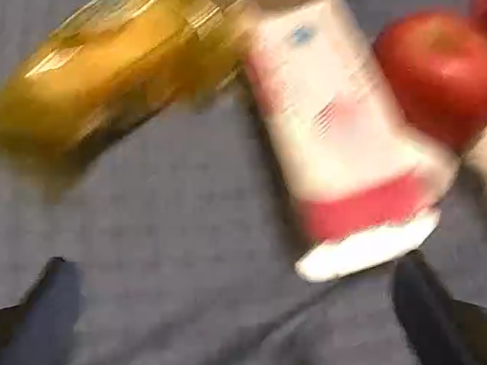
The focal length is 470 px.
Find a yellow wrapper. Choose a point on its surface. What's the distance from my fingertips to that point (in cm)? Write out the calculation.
Where the fingertips would meet: pixel (237, 270), depth ≈ 13.1 cm
Yellow wrapper: pixel (110, 65), depth ≈ 15.0 cm
Ahead = object depth − fingertip depth = 15.0 − 13.1 = 1.9 cm
Right of the fingertips ≈ -4.2 cm
Down from the fingertips ≈ -6.2 cm
Total distance = √(ahead² + right² + down²) = √(1.9² + (-4.2)² + (-6.2)²) = 7.7 cm
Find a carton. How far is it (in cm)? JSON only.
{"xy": [336, 127], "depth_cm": 17.5}
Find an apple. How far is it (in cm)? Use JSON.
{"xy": [439, 73], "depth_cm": 19.6}
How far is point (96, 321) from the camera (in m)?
0.137
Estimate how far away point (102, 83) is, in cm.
14.8
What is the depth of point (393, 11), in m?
0.285
